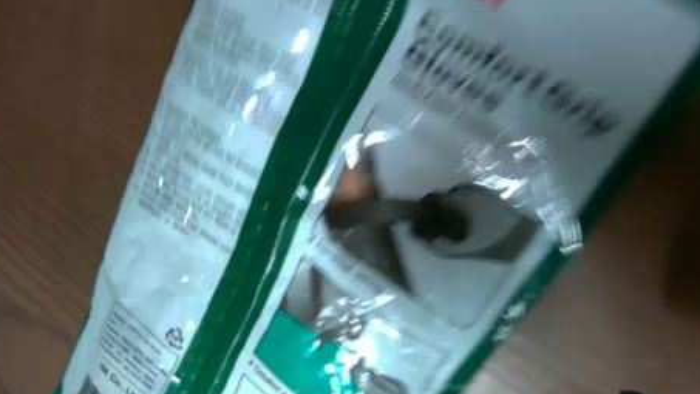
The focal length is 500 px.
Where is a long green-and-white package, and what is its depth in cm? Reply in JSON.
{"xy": [399, 133], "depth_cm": 12.9}
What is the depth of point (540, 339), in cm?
13.5
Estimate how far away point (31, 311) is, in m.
0.229
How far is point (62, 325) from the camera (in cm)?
22.1
